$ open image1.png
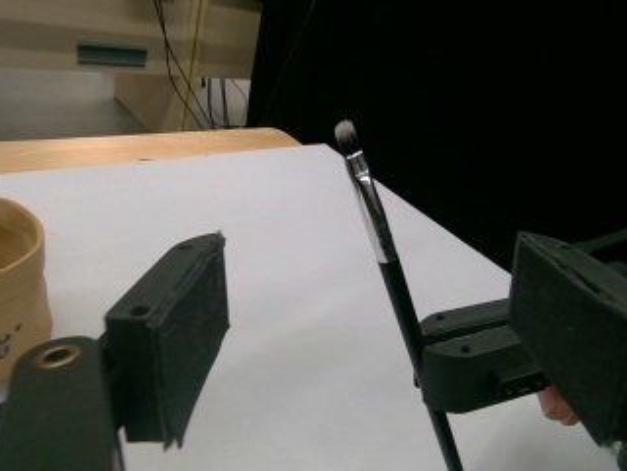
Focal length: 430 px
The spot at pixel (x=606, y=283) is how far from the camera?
0.073 meters

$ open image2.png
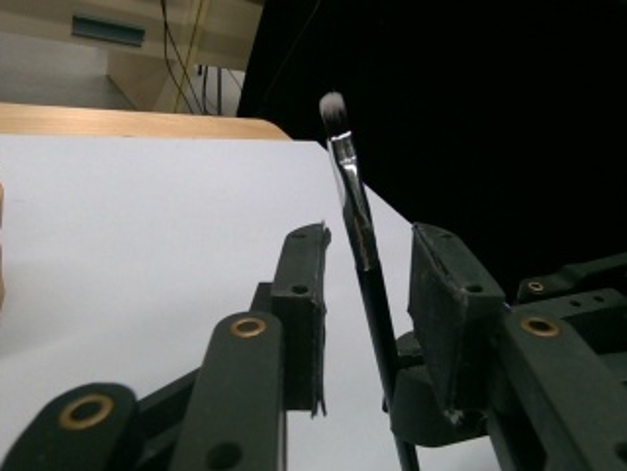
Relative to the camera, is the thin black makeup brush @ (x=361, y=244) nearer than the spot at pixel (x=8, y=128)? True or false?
true

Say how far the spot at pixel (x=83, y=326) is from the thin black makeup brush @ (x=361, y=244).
0.218 meters

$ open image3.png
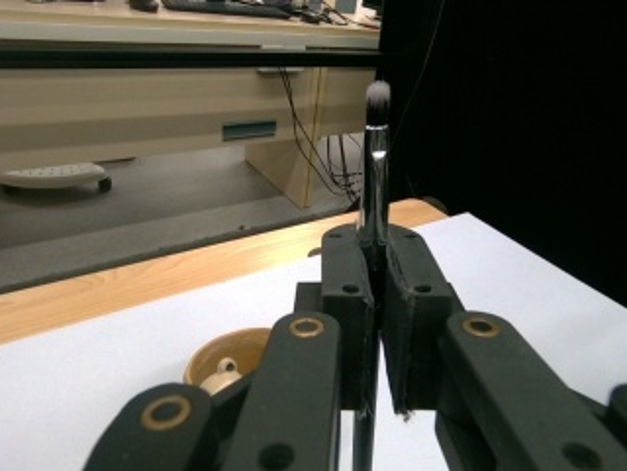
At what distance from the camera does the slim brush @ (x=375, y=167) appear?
0.091 meters

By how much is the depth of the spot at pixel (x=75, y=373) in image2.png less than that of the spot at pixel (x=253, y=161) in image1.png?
0.290 meters

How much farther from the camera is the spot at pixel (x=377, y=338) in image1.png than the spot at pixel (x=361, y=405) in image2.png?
0.051 meters

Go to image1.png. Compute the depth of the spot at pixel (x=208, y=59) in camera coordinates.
1.579 meters

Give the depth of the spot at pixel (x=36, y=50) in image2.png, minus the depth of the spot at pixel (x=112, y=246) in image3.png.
0.369 meters

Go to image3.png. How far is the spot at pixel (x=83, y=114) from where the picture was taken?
1.253 meters

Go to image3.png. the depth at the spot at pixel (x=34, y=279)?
1.323 meters

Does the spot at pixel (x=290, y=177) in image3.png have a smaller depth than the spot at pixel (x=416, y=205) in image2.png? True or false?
false

